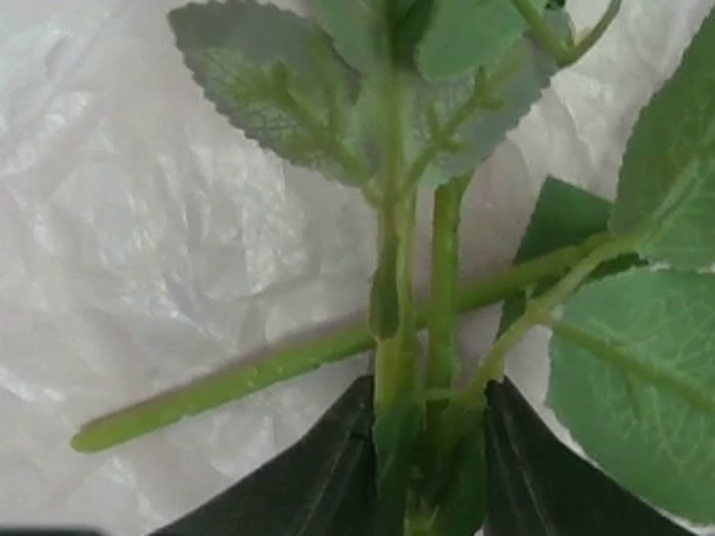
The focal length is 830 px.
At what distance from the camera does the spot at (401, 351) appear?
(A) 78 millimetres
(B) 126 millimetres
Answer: B
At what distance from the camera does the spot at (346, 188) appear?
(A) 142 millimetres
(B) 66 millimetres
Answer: A
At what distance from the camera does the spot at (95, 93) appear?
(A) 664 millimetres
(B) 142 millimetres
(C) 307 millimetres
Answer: B
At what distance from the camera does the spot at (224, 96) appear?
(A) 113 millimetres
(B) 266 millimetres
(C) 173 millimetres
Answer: A
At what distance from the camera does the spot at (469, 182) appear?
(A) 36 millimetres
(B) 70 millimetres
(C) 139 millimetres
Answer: C
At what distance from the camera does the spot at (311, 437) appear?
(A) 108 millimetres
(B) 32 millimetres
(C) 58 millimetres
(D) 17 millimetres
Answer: A
